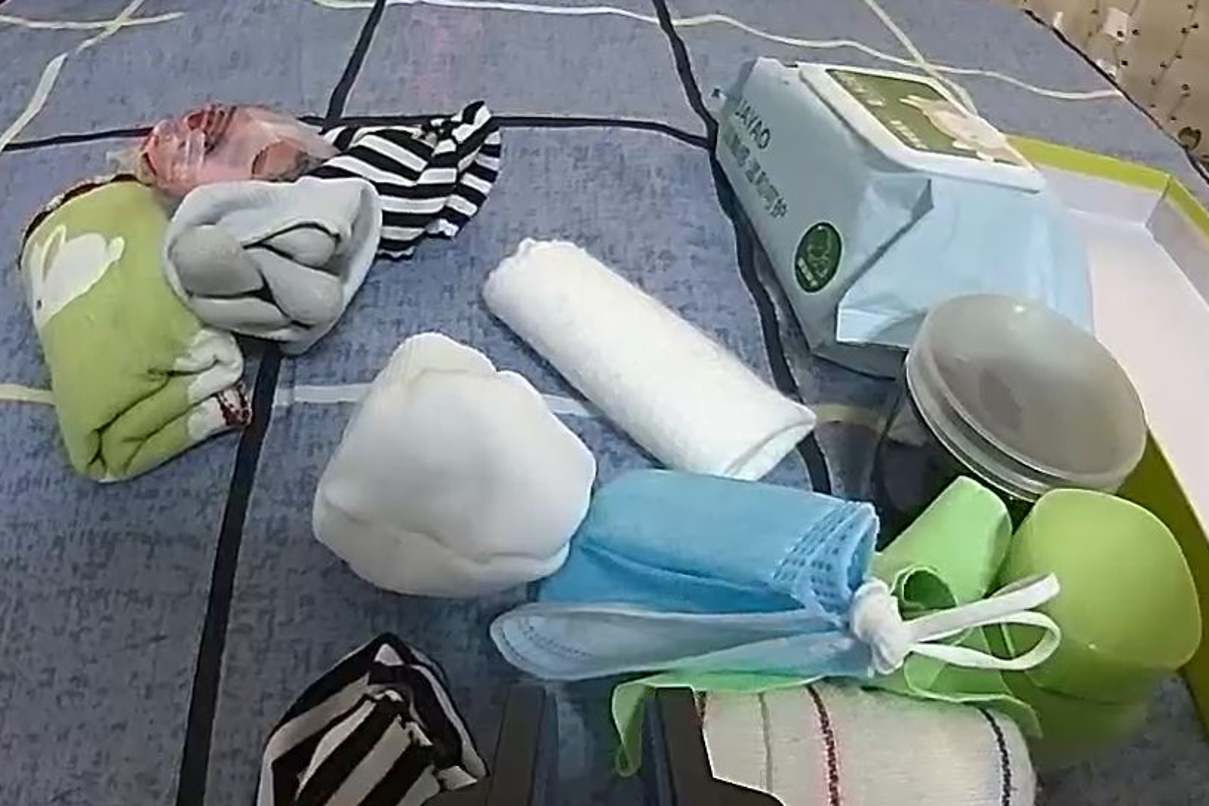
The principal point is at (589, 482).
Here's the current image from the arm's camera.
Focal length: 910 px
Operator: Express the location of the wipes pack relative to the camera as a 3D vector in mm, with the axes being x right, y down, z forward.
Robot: [92, -93, 266]
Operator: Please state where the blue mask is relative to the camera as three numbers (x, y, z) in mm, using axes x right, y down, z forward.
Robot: [19, 18, 172]
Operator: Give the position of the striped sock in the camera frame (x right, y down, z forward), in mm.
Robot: [-46, 56, 161]
